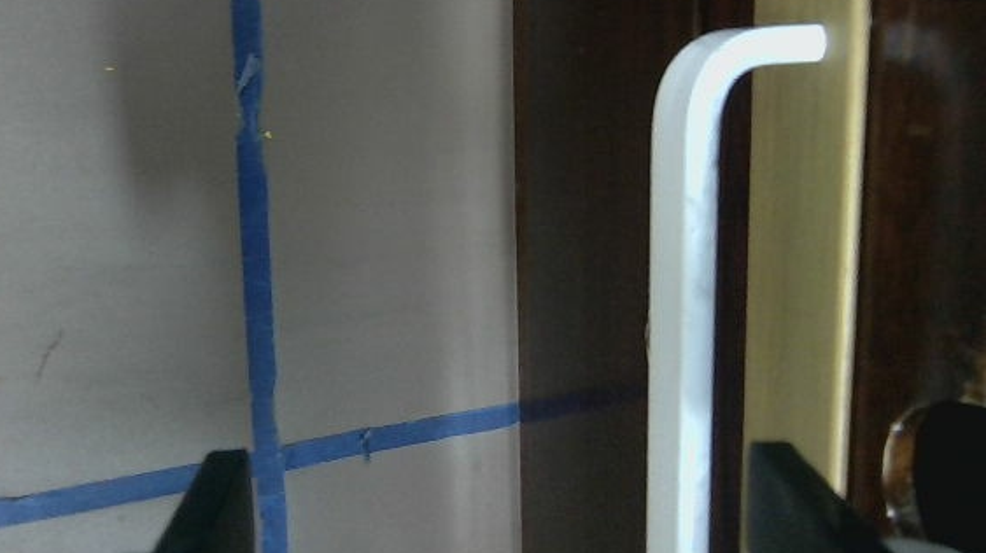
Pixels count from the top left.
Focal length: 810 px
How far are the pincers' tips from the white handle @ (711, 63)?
9.0 cm from the fingertips.
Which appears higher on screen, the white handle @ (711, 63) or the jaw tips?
The white handle @ (711, 63) is higher in the photo.
